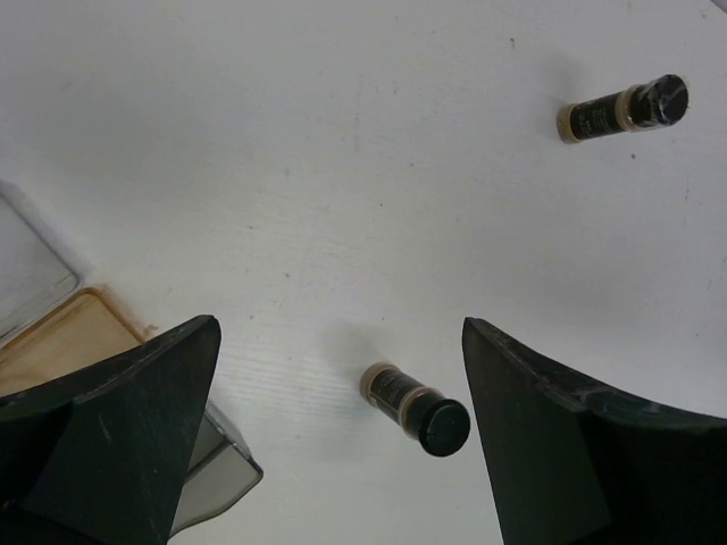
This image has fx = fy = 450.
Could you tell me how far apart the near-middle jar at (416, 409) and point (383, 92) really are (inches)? It's about 10.2 inches.
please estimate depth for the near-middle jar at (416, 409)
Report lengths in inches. It's 12.4 inches away.
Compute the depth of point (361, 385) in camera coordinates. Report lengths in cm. Around 39.1 centimeters.
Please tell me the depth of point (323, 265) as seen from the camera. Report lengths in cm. I'd say 37.0 centimeters.
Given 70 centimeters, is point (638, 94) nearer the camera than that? Yes.
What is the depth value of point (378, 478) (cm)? Depth: 40.9 centimeters.
